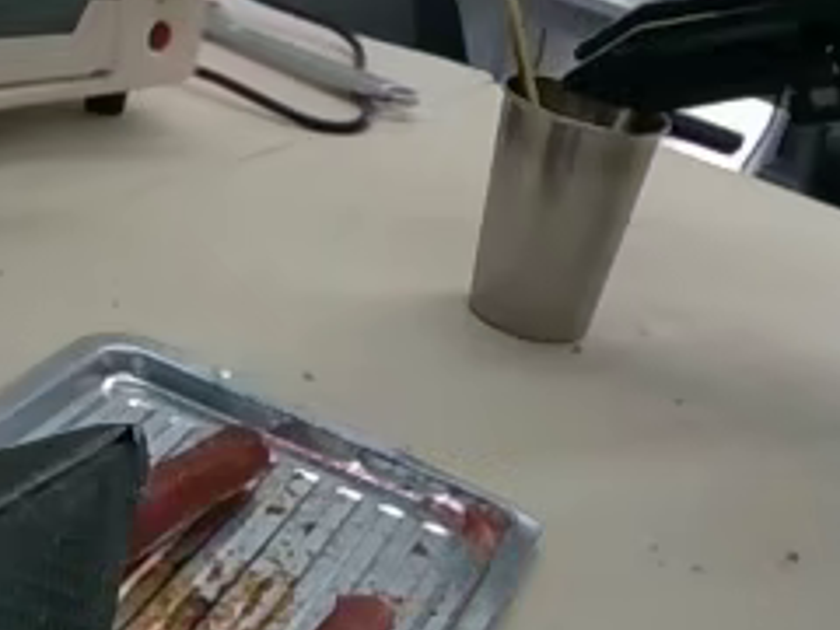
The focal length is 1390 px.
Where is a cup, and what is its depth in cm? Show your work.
Pixel: (575, 155)
Endpoints: (489, 193), (622, 237)
Size in the image = sqrt((622 - 489)**2 + (237 - 193)**2) = 140 px
Physical size ~ 5.1 cm
Distance from the camera = focal length * physical size / size in the image = 1390 * 5.1 / 140 = 50.6 cm
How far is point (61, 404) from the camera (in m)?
0.382
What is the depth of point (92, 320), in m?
0.442
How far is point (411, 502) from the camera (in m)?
0.381
